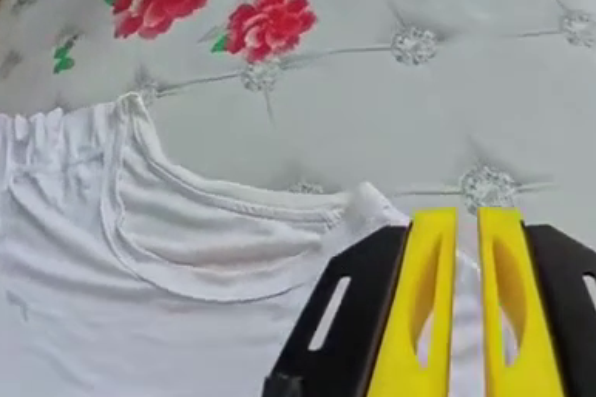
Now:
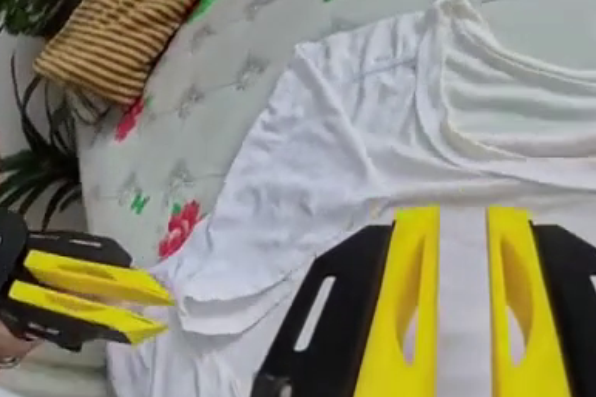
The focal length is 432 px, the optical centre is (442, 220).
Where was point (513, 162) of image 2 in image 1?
[156, 266]
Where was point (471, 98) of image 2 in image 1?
[133, 199]
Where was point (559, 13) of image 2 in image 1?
[209, 115]
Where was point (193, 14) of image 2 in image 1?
out of view
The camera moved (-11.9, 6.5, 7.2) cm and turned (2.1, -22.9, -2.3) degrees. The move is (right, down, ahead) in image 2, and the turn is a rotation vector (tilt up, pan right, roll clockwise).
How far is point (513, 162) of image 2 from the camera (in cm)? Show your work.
Match in image 1: (156, 266)
Lens distortion: too large to triangulate
Depth by eye: about 23.0 cm
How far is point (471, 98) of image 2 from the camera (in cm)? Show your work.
Match in image 1: (133, 199)
Lens distortion: too large to triangulate
Depth by eye: about 25.9 cm
